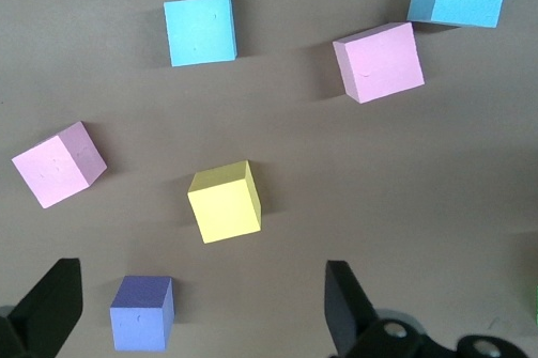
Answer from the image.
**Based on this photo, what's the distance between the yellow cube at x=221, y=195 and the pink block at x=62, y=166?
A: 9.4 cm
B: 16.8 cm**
B: 16.8 cm

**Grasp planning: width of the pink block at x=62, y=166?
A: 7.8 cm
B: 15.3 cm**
A: 7.8 cm

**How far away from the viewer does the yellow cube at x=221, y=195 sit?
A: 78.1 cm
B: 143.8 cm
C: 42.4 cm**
C: 42.4 cm

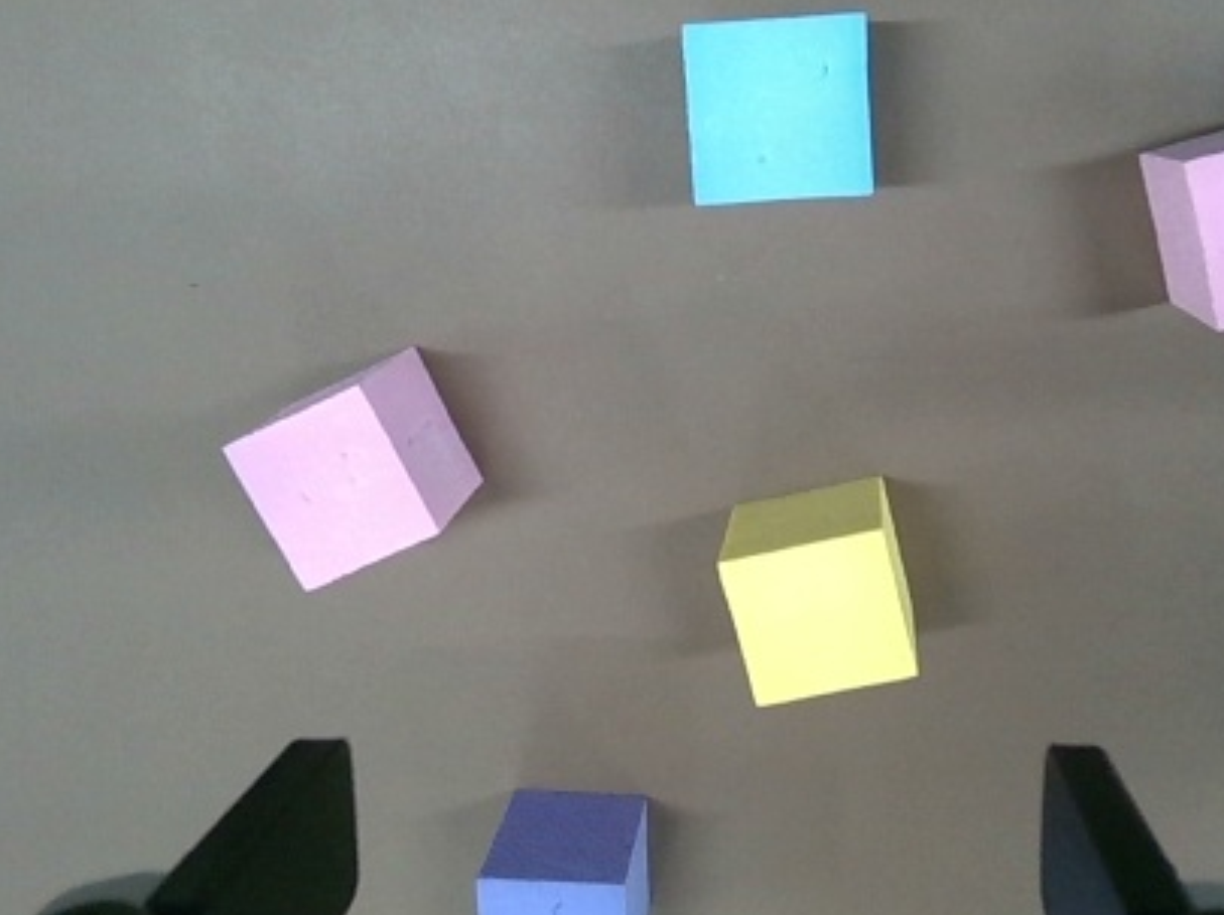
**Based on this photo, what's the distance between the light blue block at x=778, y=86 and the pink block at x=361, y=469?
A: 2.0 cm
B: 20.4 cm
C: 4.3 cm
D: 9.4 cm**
B: 20.4 cm

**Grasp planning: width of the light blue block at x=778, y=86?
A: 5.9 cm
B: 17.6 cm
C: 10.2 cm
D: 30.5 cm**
A: 5.9 cm

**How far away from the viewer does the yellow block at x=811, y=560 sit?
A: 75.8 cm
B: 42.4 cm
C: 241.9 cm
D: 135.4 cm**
B: 42.4 cm

